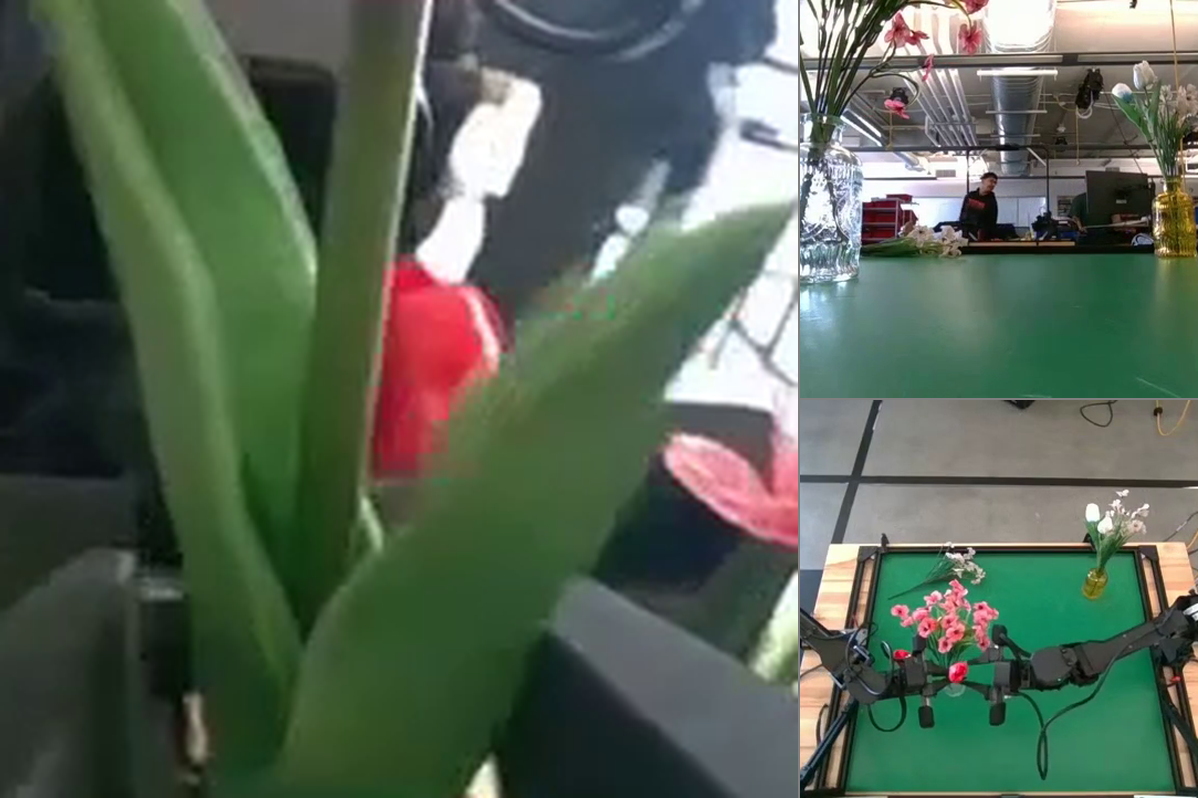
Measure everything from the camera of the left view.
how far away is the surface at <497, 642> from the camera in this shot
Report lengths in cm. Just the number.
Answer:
9.6
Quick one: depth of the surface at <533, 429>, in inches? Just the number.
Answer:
3.5
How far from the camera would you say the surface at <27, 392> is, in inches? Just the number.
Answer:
6.5
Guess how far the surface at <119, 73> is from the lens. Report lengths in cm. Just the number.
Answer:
9.4
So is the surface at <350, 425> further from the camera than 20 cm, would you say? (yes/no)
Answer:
no
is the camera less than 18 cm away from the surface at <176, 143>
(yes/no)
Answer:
yes
